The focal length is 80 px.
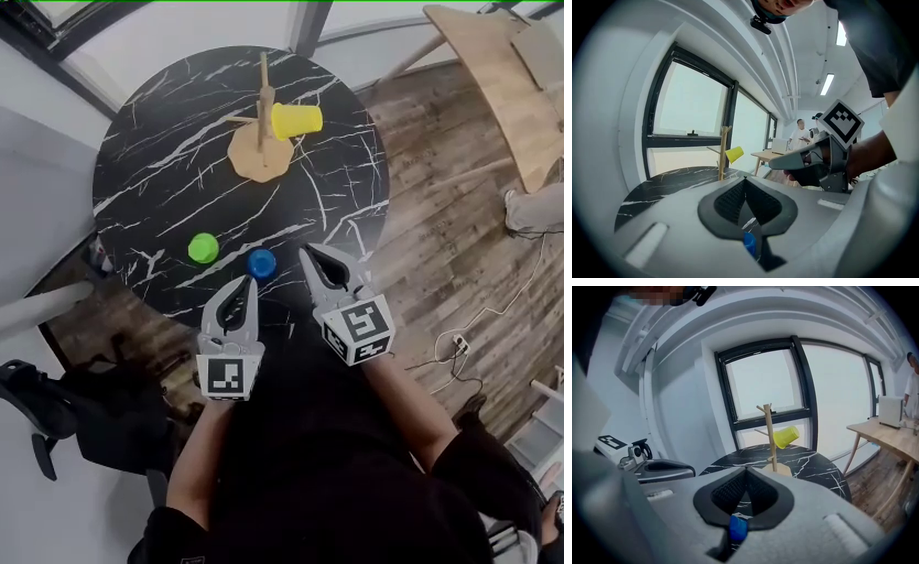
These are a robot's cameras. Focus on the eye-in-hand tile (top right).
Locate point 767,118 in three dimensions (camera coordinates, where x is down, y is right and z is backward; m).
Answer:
(-0.598, 0.711, -2.492)

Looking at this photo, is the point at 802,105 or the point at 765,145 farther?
the point at 802,105

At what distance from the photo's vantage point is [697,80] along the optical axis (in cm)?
71.2

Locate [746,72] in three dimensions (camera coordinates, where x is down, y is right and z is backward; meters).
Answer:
(-0.810, 0.018, -0.860)

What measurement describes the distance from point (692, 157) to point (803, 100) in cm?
478.0

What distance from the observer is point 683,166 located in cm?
71.9

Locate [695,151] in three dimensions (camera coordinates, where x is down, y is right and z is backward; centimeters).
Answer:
(15.9, -55.2, -82.4)

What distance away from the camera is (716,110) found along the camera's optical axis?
40.26 inches

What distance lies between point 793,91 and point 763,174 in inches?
80.92

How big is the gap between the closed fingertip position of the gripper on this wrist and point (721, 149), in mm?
269

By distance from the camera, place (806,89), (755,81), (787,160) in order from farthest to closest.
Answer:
(806,89)
(755,81)
(787,160)

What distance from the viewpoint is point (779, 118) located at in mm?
3057

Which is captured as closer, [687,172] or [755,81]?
[687,172]

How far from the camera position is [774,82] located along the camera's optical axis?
4.241ft

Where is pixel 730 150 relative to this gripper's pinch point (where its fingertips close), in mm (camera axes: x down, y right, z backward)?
(8, -75, -264)

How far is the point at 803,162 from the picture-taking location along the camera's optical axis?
0.121 meters

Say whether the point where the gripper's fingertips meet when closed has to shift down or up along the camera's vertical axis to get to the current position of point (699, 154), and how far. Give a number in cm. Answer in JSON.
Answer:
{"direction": "down", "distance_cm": 14.3}

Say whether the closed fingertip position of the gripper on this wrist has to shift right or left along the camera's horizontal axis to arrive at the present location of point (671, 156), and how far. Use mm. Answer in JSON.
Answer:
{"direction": "left", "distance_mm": 702}

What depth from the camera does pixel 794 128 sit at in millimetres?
3479

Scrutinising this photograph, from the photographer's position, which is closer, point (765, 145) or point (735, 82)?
point (735, 82)

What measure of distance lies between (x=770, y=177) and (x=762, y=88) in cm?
214.5

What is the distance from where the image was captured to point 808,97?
3.228m

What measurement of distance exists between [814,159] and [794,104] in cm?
259.6

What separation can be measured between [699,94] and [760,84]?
92.0 centimetres

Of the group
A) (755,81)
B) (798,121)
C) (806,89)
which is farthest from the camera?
(806,89)

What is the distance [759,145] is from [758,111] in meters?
0.898

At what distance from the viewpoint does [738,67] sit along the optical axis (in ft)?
2.573
